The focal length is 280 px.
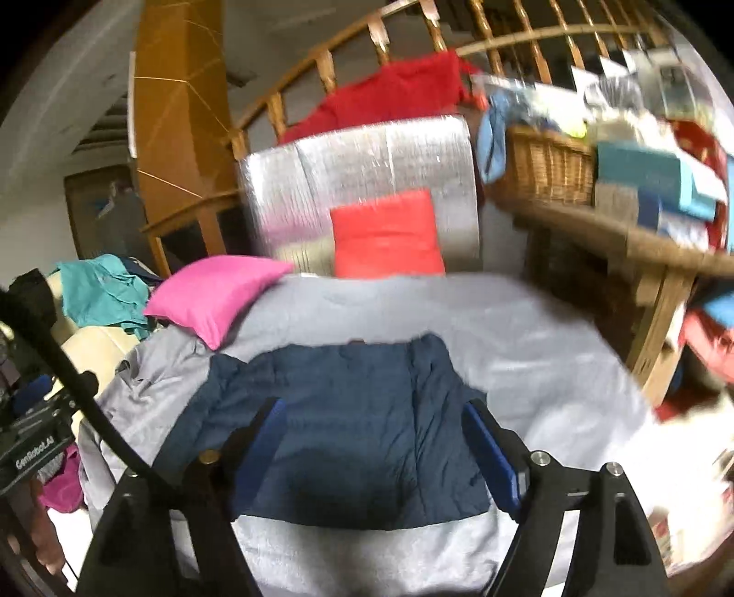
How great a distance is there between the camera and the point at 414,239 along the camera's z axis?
94.5 cm

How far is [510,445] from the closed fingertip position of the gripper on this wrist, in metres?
0.07

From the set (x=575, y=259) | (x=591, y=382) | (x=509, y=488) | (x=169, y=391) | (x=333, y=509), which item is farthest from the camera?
(x=575, y=259)

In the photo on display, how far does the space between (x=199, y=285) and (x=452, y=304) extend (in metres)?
0.69

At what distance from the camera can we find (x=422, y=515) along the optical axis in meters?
0.24

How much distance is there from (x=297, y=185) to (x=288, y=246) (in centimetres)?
27.3

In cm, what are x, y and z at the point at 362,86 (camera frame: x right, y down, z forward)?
(-3.2, -91.5, 80.3)

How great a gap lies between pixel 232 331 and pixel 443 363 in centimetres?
60.8

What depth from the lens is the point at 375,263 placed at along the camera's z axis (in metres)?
0.95

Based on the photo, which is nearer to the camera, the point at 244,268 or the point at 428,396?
the point at 428,396

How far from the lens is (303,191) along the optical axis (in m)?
1.03

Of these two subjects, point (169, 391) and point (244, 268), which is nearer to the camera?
point (169, 391)

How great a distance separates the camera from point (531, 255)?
1.03 m

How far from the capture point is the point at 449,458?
0.885 feet

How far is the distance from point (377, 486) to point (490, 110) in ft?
2.83

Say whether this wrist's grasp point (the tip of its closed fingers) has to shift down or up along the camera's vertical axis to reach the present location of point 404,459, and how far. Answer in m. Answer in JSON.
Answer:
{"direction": "down", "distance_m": 0.115}

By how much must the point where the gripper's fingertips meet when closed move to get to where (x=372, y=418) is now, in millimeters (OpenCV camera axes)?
(1, 83, 209)

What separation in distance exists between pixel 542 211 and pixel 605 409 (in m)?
0.49

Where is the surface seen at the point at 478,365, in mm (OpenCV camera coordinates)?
(191, 75, 469)

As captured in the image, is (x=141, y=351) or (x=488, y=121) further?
(x=141, y=351)

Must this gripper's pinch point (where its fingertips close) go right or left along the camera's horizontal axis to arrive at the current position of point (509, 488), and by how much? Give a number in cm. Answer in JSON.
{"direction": "right", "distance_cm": 4.0}

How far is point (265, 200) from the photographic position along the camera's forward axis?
3.447ft

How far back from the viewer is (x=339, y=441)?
317mm

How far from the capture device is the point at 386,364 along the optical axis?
41.9 cm

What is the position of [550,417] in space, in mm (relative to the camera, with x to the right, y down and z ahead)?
(255, 134, 325)

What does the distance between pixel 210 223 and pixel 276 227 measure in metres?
0.30

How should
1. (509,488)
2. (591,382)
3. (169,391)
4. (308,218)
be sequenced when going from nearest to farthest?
1. (509,488)
2. (591,382)
3. (169,391)
4. (308,218)
